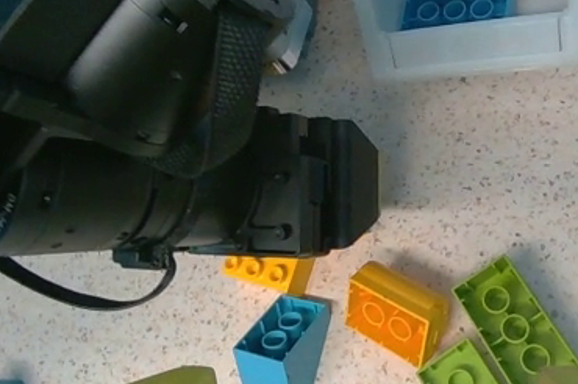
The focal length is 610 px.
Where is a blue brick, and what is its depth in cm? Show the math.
Position in the image: (286, 352)
Edge pixels: (239, 340), (319, 360)
Apparent span = √((319 − 239)² + (360 − 340)²) = 82 px
True span ≈ 4.5 cm
Depth = focal length × true span / apparent span = 610 × 4.5 / 82 = 33.5 cm
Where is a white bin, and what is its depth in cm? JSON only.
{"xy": [480, 50], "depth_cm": 32.4}
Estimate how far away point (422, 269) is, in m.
0.332
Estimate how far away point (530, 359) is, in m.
0.281
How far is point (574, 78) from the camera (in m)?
0.337
